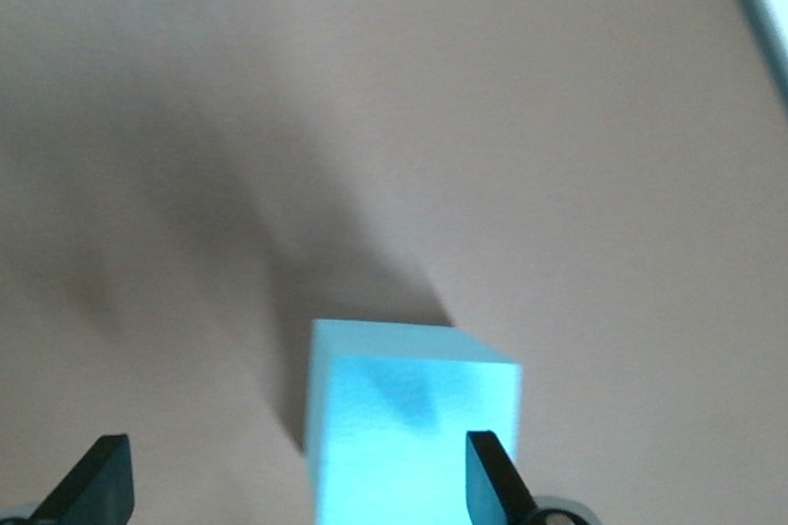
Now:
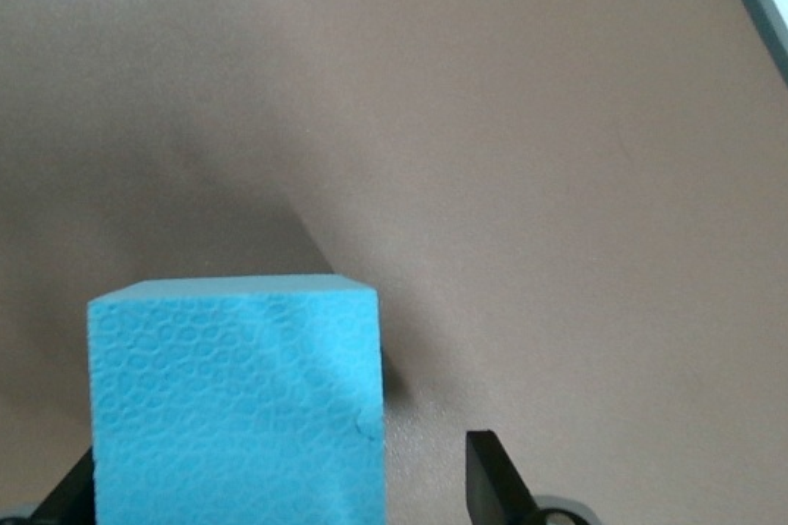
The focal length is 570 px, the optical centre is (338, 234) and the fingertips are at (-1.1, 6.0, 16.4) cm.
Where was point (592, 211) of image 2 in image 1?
[655, 283]
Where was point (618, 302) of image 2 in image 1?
[669, 356]
